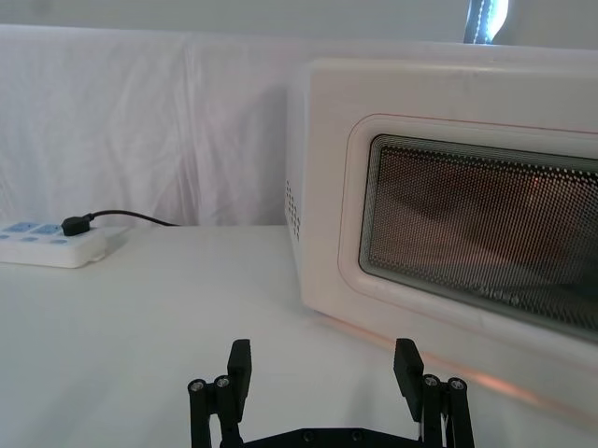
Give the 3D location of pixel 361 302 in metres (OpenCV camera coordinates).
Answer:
(0.054, 0.072, 0.339)

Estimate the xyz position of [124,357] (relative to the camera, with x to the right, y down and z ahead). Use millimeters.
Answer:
(-157, 118, 325)

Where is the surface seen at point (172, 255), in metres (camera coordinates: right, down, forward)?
(-0.183, 0.044, 0.520)

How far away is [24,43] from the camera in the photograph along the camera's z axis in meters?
0.569

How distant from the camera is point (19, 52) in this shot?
570 mm

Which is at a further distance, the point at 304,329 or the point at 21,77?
the point at 21,77

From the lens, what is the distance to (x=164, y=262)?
49.8 centimetres

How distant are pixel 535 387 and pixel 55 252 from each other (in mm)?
534

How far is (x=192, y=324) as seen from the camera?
373 mm

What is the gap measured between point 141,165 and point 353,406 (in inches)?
21.39

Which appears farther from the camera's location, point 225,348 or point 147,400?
point 225,348

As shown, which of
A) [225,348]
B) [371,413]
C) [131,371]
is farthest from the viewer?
[225,348]

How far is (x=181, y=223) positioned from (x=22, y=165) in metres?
0.280

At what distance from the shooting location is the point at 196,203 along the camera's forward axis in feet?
2.236

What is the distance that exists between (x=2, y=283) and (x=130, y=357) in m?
0.237

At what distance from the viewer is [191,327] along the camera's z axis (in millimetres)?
368

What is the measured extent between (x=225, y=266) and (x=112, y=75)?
374 mm

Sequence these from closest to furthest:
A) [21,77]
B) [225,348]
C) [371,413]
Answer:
[371,413]
[225,348]
[21,77]

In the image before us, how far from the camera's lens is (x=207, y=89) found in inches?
24.17

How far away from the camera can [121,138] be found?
24.69 inches

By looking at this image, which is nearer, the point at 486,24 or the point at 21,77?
the point at 21,77

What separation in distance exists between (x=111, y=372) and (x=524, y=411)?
331mm

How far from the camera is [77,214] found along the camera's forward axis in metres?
0.667
